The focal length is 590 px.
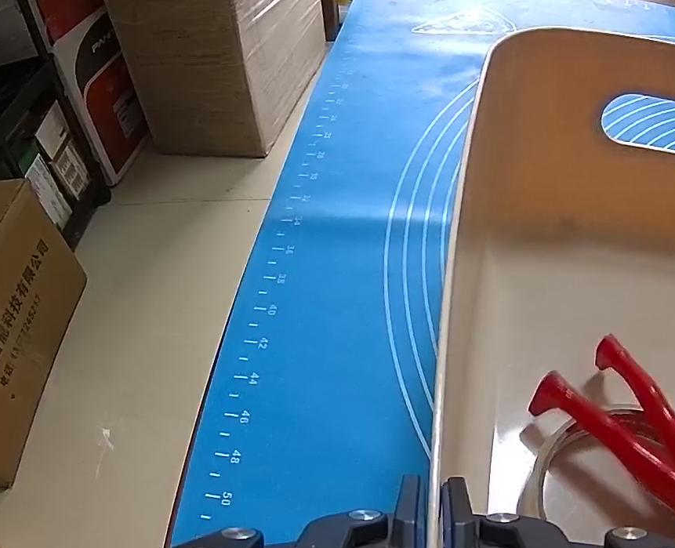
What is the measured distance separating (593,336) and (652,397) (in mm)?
58

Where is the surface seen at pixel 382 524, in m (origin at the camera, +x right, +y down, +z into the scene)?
(0.007, 0.046, 0.100)

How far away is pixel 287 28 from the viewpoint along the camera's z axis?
103.8 centimetres

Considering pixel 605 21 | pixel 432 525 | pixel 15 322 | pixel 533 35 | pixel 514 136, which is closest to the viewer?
pixel 432 525

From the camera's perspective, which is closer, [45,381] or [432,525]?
[432,525]

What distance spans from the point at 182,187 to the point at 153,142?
0.592ft

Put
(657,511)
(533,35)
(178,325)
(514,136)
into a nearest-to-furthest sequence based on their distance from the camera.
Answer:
(657,511), (533,35), (514,136), (178,325)

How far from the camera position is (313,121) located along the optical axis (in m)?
0.385

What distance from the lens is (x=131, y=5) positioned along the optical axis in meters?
0.854

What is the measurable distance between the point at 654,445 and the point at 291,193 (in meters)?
0.237

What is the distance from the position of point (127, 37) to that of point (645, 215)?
90.7 centimetres

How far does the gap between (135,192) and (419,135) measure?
2.707 feet

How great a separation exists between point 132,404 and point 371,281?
598mm

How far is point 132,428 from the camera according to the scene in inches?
29.65

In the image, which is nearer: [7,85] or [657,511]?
[657,511]

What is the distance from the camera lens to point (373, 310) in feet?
0.932

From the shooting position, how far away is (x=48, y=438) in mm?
760

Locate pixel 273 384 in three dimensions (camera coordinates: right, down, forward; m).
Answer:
(-0.030, 0.050, 0.265)

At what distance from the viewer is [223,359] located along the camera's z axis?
277mm

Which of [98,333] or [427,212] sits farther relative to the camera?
[98,333]

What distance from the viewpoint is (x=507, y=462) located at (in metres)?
0.223

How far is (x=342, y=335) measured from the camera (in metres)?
0.276

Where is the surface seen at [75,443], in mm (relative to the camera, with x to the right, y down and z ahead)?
(-381, 224, 751)
